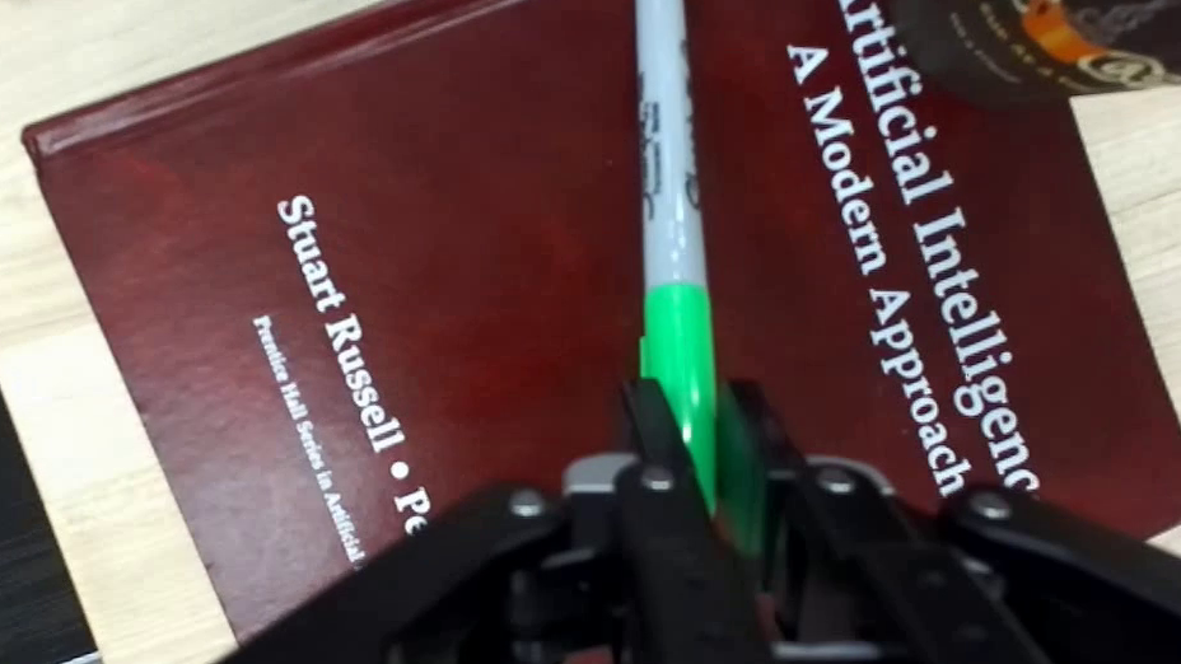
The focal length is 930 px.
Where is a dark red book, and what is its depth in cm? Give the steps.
Position in the image: (468, 230)
Edges: (168, 481), (1085, 155)
Size in pixels = √((1085 - 168)² + (481 - 155)²) = 973 px
Actual size ≈ 24.1 cm
Distance from the camera = focal length · actual size / size in pixels = 930 · 24.1 / 973 = 23.0 cm
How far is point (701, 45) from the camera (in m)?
0.225
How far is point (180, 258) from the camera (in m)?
0.217
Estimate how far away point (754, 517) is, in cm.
14.4
